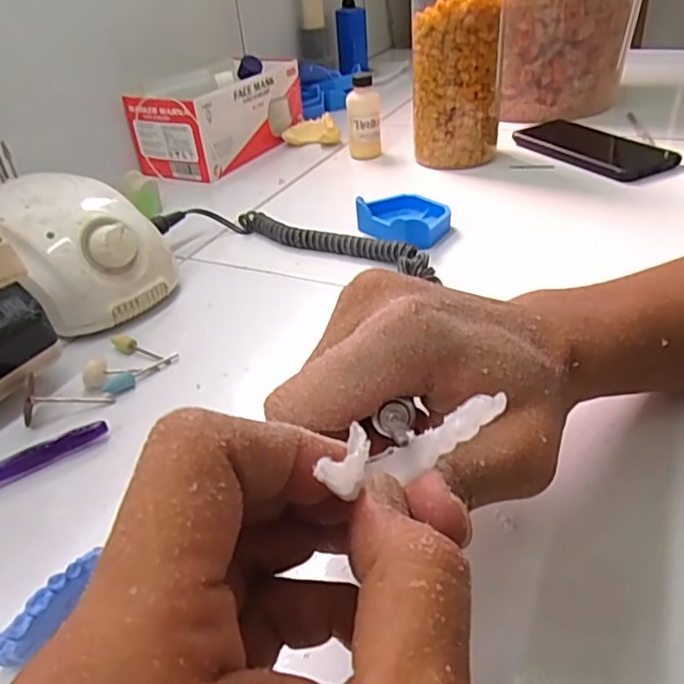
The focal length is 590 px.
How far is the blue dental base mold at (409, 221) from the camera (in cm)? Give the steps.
Edge pixels: (355, 204), (450, 227)
Actual span: about 8.3 cm
Span in pixels = sqrt((450 - 355)^2 + (227 - 204)^2) = 98 px
Distance from the camera = focal length * actual span / span in pixels = 590 * 8.3 / 98 = 50.0 cm
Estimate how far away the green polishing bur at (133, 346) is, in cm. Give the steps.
Edge pixels: (111, 337), (161, 359)
Actual span: about 3.6 cm
Span in pixels = sqrt((161 - 111)^2 + (359 - 337)^2) = 55 px
Distance from the camera = focal length * actual span / span in pixels = 590 * 3.6 / 55 = 38.6 cm
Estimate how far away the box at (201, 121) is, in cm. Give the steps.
Edge pixels: (134, 147), (301, 97)
Actual span: about 20.7 cm
Span in pixels = sqrt((301 - 134)^2 + (147 - 97)^2) = 174 px
Distance from the camera = focal length * actual span / span in pixels = 590 * 20.7 / 174 = 70.2 cm
